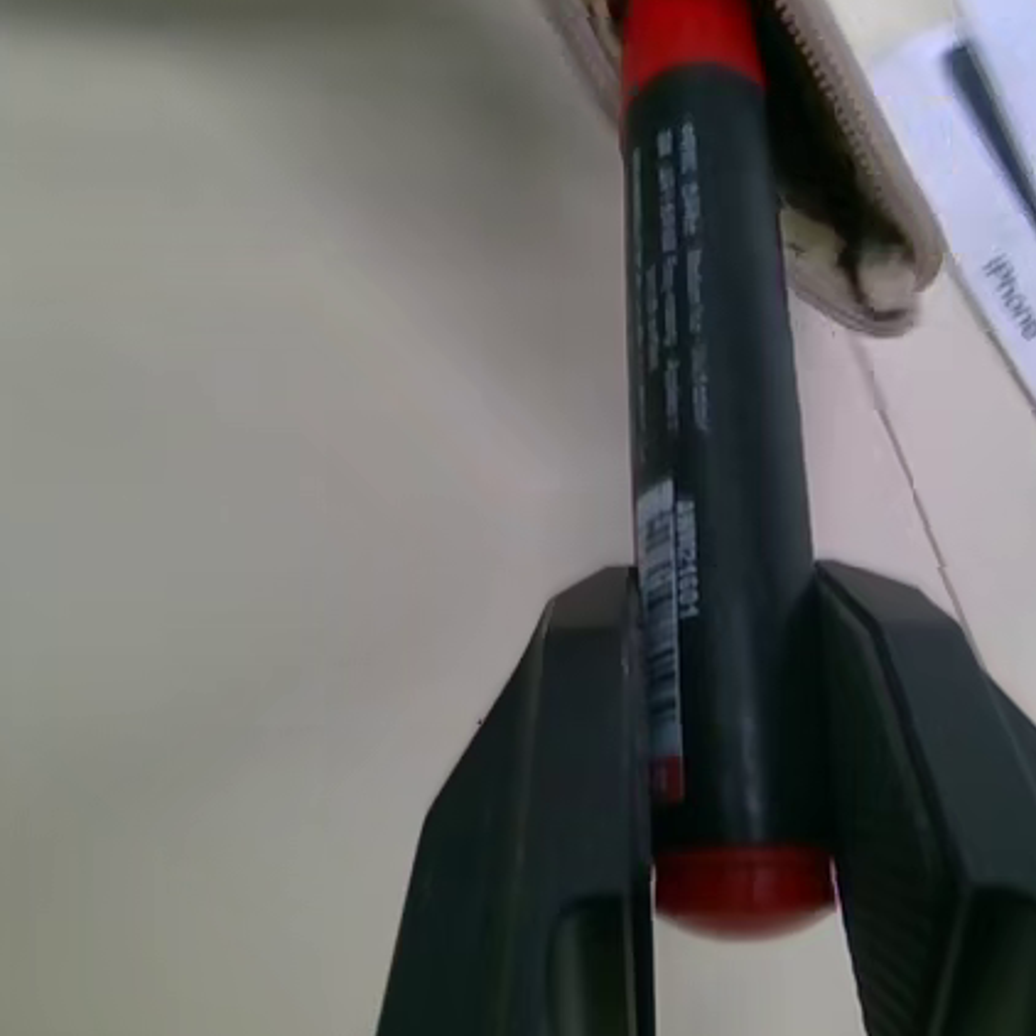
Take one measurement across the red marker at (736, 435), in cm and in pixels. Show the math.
True span ≈ 1.7 cm
Edges: (633, 442), (799, 432)
Span in pixels = √((799 - 633)² + (442 - 432)²) = 166 px
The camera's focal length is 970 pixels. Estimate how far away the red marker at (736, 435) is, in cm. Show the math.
Distance from the camera = focal length × true span / span in pixels = 970 × 1.7 / 166 = 9.9 cm
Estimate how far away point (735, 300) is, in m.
0.100
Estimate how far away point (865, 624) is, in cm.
8.0
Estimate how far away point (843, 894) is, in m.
0.081
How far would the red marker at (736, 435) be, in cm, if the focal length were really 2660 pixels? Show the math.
Distance from the camera = focal length × true span / span in pixels = 2660 × 1.7 / 166 = 27.2 cm
